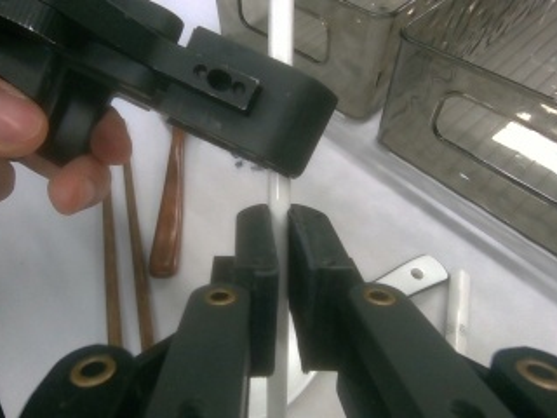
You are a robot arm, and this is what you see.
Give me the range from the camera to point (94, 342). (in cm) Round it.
18 centimeters
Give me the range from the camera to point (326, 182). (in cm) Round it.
24 centimeters
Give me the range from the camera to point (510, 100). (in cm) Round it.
17 centimeters
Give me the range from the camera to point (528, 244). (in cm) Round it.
21 centimeters
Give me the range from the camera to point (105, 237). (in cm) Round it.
22 centimeters
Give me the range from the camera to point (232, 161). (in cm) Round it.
25 centimeters
